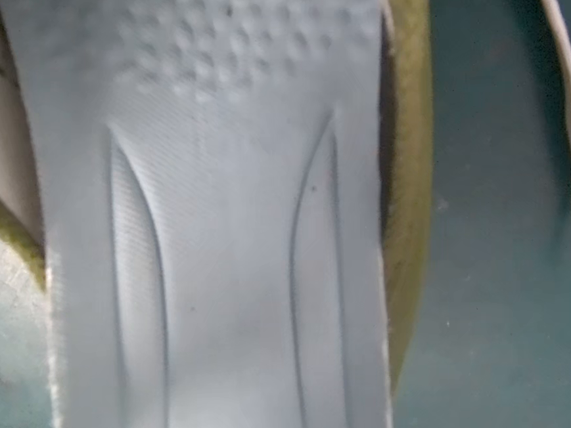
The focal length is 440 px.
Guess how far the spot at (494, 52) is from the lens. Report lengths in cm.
That's 14.9 centimetres.
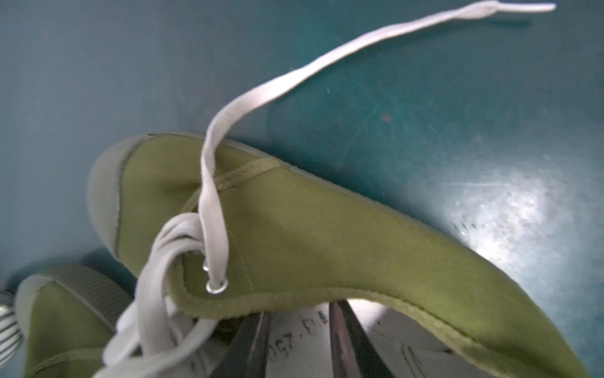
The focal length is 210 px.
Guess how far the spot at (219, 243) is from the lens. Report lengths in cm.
That's 8.5 centimetres.
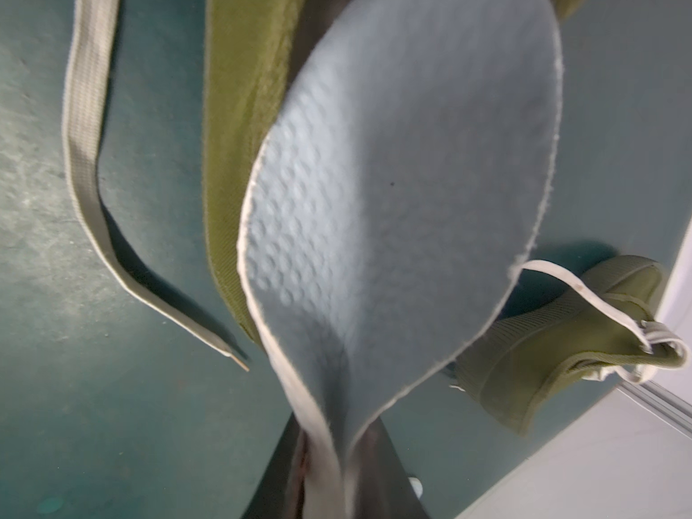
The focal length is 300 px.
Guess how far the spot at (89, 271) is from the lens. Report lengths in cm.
That's 13.1 centimetres.
